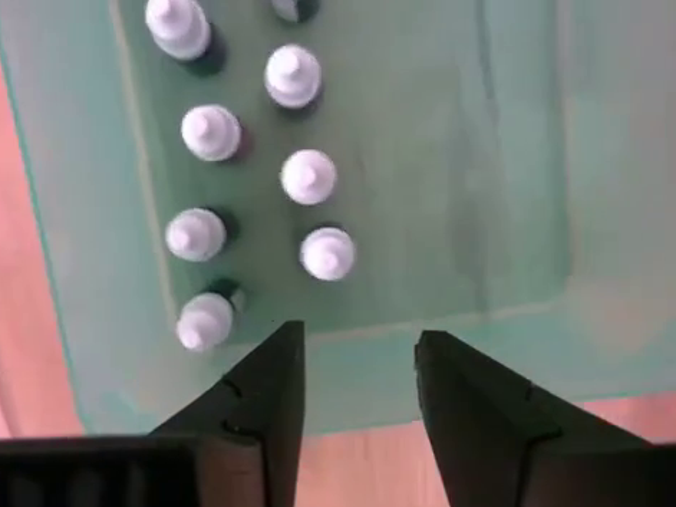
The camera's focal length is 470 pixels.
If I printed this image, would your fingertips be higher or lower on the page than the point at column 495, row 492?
higher

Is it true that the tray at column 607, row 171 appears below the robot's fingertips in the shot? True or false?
false

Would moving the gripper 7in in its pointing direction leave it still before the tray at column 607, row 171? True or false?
false

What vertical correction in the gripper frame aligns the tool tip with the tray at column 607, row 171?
1.0in up

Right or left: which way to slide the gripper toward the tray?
right

